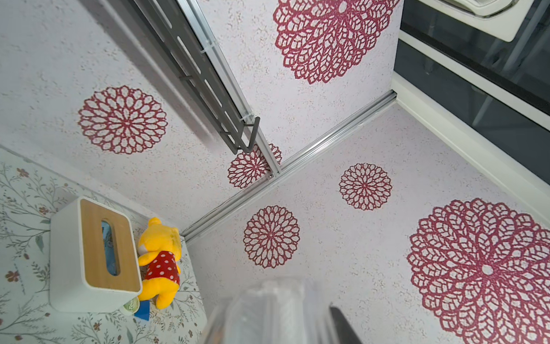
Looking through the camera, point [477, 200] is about 0.716 m away.
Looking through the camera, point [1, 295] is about 0.327 m away.
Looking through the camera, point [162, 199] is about 0.772 m away.
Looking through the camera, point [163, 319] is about 0.579 m away.
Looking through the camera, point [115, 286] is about 0.430 m away.
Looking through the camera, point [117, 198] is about 0.676 m away.
